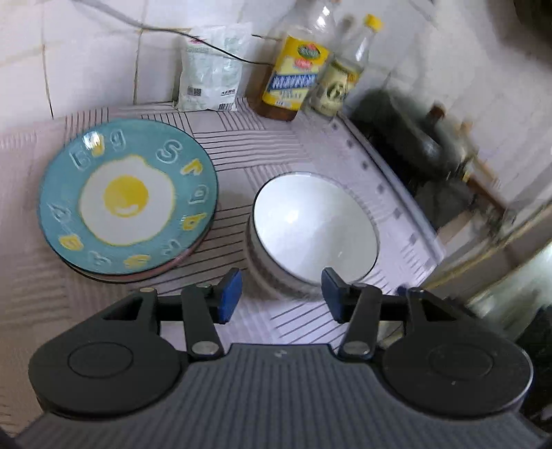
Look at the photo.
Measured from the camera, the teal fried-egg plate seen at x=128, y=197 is 9.7 inches away.
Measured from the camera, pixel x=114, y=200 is 9.4 inches away.
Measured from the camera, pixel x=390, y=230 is 15.8 inches away.
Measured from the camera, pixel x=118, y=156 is 10.4 inches away.
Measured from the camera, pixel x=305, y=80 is 15.4 inches away.
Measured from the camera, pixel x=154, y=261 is 8.0 inches away.
